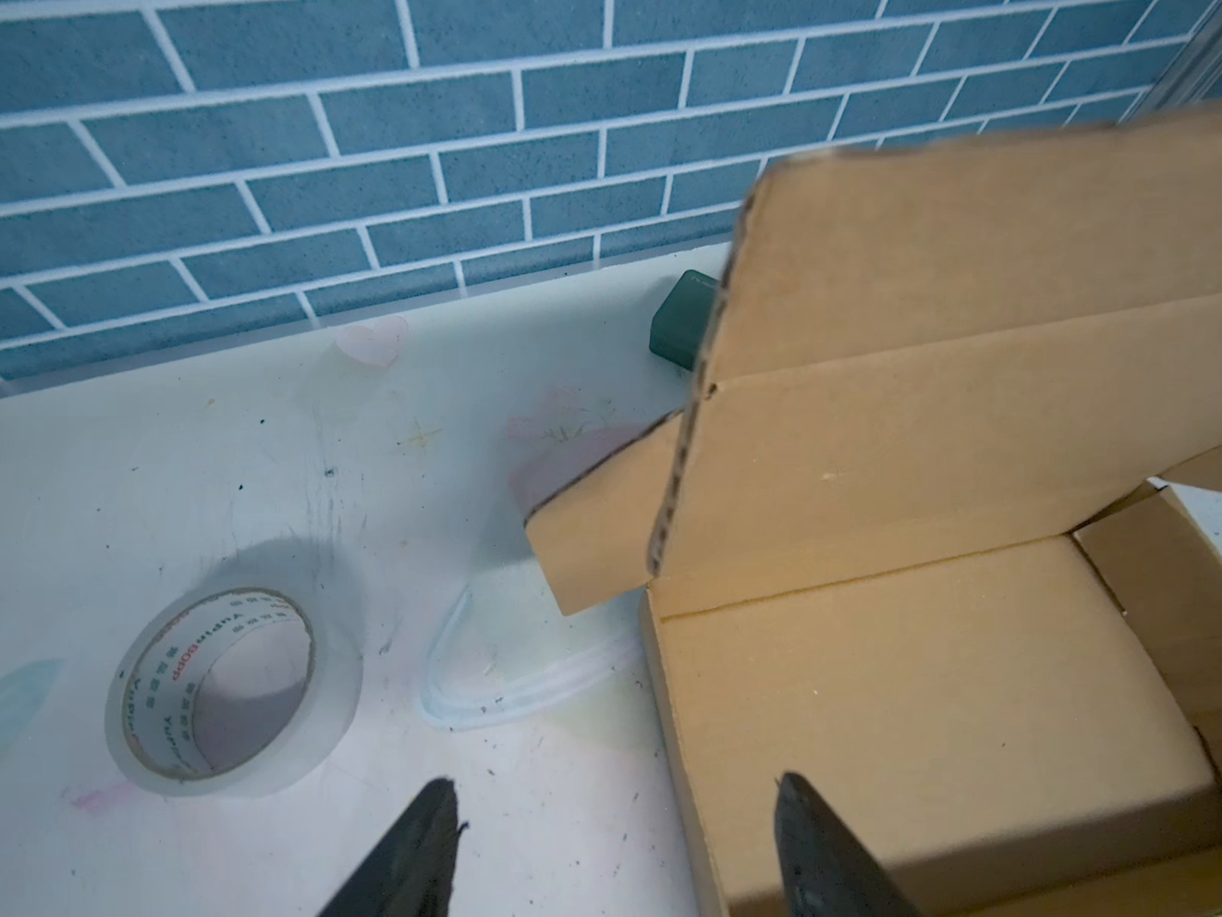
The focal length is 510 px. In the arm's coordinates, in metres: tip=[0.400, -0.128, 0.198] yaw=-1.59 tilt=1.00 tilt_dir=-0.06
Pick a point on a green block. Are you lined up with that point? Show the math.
Green block: pixel (673, 322)
Spot straight below the gripper: (580, 818)
Gap right in the image ≈ 0.060 m
Gap up in the image ≈ 0.298 m
Image right, in the arm's axes = (cos(yaw), sin(yaw)) = (cos(-1.59), sin(-1.59)) = (-0.019, -1.000)
Image up, in the arm's axes = (-sin(yaw), cos(yaw)) = (1.000, -0.019)
Move = gap right × image right + gap up × image up = 0.060 × (-0.019, -1.000) + 0.298 × (1.000, -0.019) = (0.297, -0.066) m
Target = tip + move = (0.400, -0.128) + (0.297, -0.066) = (0.697, -0.194) m
Length of the move = √(0.297² + (-0.066)²) = 0.304 m
Lined up (within 0.02 m)? 0.304 ≥ 0.02, so no
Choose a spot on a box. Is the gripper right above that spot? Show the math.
Box: pixel (948, 622)
Spot straight below the gripper: (580, 818)
Gap right in the image ≈ 0.211 m
Gap up in the image ≈ 0.091 m
Image right, in the arm's axes = (cos(yaw), sin(yaw)) = (cos(-1.59), sin(-1.59)) = (-0.019, -1.000)
Image up, in the arm's axes = (-sin(yaw), cos(yaw)) = (1.000, -0.019)
Move = gap right × image right + gap up × image up = 0.211 × (-0.019, -1.000) + 0.091 × (1.000, -0.019) = (0.087, -0.213) m
Target = tip + move = (0.400, -0.128) + (0.087, -0.213) = (0.487, -0.341) m
Length of the move = √(0.087² + (-0.213)²) = 0.230 m
Lined up (within 0.02 m)? 0.230 ≥ 0.02, so no
